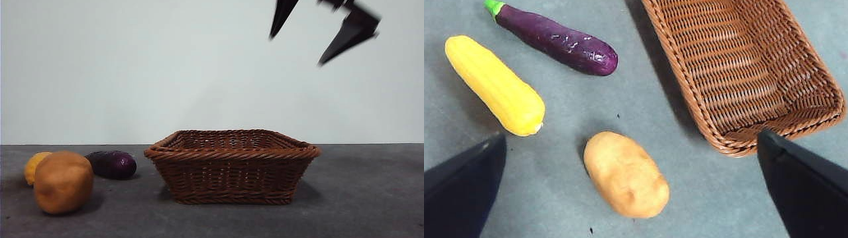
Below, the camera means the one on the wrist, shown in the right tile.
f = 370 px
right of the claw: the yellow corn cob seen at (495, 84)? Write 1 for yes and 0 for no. 0
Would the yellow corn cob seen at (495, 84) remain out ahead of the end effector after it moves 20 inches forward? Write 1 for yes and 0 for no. 0
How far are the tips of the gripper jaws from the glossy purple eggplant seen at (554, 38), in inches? 11.8
